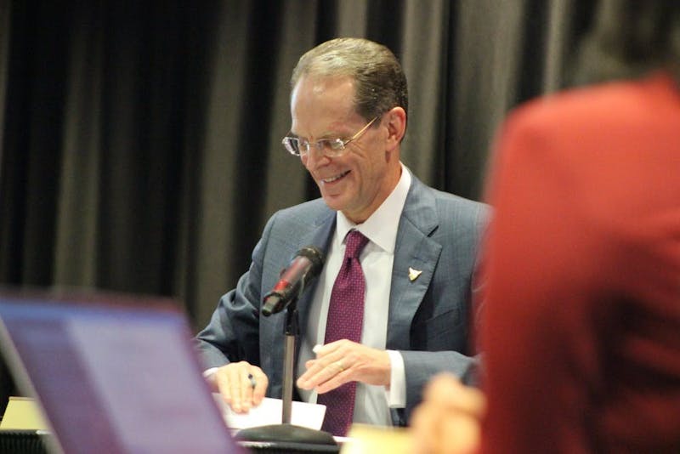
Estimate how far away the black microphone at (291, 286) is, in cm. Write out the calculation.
Edge pixels: (318, 250), (265, 316)
True size parallel to the image plane ≈ 11.3 cm
Size in the image = sqrt((318 - 265)^2 + (316 - 250)^2) = 85 px
Focal length ≈ 3270 px
Depth = focal length * true size / size in the image = 3270 * 11.3 / 85 = 434.7 cm
